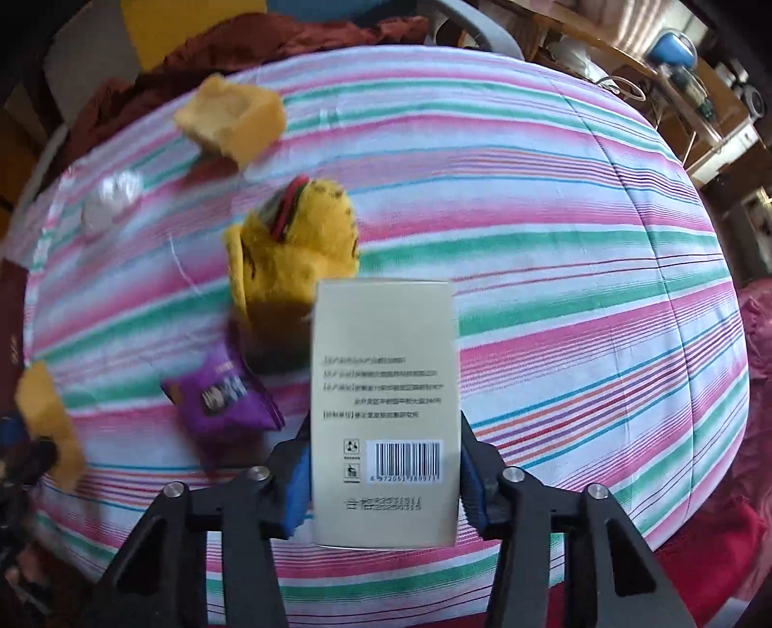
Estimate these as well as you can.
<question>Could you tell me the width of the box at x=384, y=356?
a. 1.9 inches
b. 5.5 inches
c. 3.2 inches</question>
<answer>a</answer>
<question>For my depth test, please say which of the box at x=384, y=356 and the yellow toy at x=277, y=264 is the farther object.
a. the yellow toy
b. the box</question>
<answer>a</answer>
